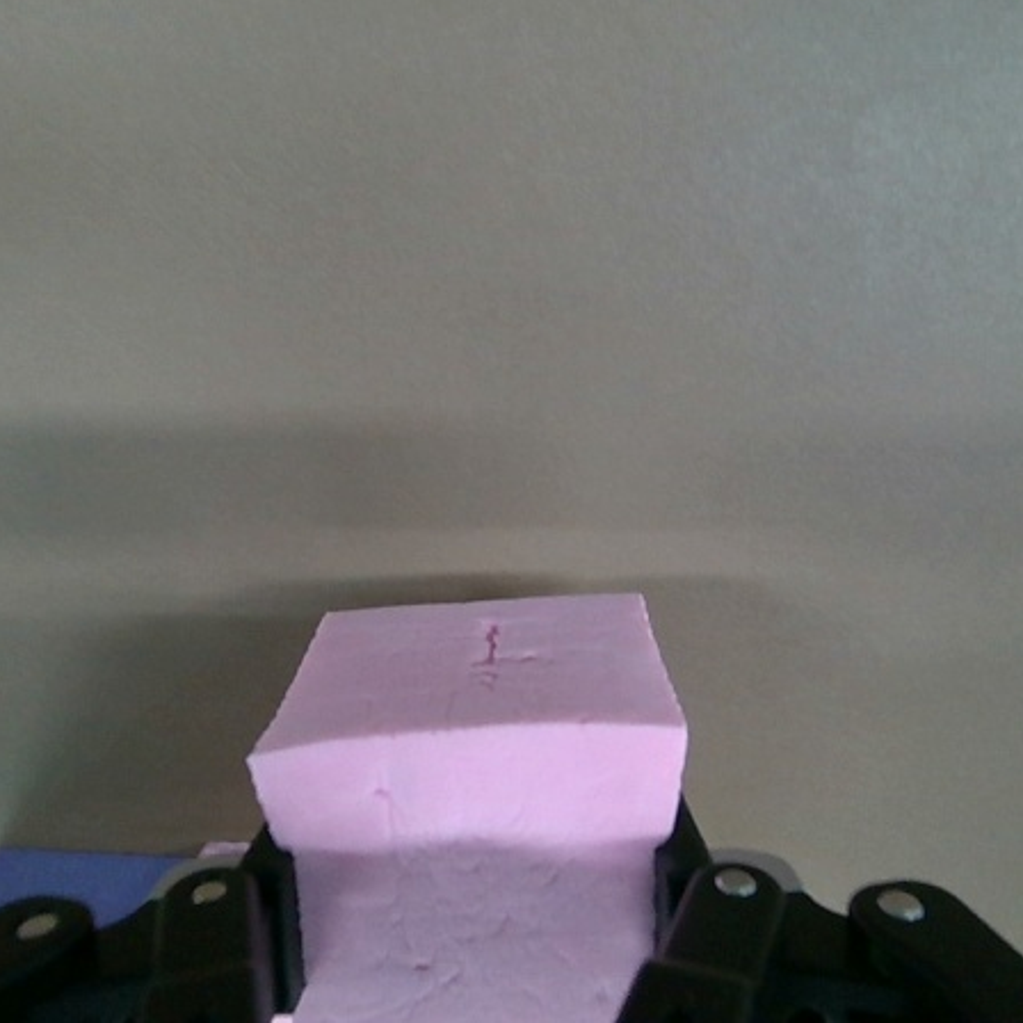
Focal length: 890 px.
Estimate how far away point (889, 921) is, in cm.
10.3
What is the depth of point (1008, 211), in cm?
21.1
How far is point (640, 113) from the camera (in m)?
0.208
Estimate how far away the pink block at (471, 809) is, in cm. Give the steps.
True size ~ 5.9 cm
Endpoints: (266, 809), (674, 809)
Apparent size = 674 - 266 = 408 px
Distance from the camera = focal length * true size / apparent size = 890 * 5.9 / 408 = 12.9 cm
